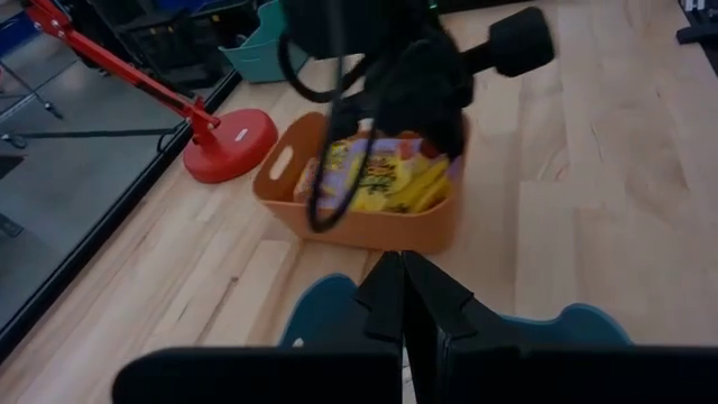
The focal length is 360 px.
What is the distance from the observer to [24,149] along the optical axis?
9.908ft

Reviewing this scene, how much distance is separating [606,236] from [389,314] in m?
0.325

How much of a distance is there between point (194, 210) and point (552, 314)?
44.3 cm

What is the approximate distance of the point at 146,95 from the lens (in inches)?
121.32

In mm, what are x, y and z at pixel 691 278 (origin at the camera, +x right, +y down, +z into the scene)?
(252, 56, 274)

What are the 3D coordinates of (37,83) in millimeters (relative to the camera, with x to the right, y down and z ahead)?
(-3128, -1175, 3475)

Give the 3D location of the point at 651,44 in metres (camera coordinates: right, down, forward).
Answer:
(0.376, -0.209, 0.467)

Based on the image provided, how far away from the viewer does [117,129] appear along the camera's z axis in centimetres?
279.0

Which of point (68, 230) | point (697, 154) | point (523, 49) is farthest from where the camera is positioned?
point (68, 230)

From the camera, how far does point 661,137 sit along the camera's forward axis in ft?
1.205

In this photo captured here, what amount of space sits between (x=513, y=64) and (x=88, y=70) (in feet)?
16.671

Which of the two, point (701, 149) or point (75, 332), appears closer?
point (701, 149)

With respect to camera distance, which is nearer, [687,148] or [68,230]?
[687,148]

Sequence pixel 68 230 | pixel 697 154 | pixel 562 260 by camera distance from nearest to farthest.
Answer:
pixel 562 260, pixel 697 154, pixel 68 230

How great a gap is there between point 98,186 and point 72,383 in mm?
2408

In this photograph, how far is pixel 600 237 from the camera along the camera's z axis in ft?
1.036

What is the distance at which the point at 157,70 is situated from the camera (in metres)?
2.983

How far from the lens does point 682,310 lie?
26.2 centimetres

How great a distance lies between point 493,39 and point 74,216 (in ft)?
8.622

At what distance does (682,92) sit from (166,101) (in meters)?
0.631

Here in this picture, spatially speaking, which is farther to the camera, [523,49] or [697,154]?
[697,154]

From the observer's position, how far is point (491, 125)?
447 millimetres

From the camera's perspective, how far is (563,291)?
0.965 ft
